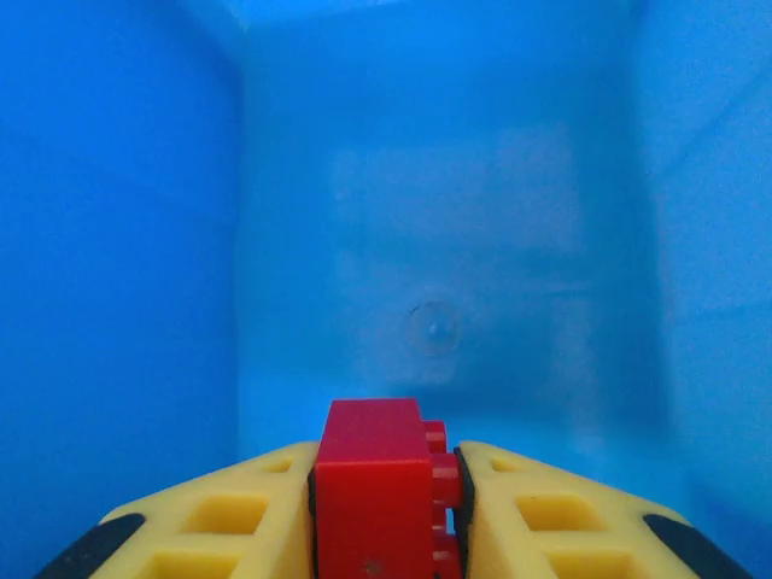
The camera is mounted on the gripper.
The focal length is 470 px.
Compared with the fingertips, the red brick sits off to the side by 3 mm to the left.
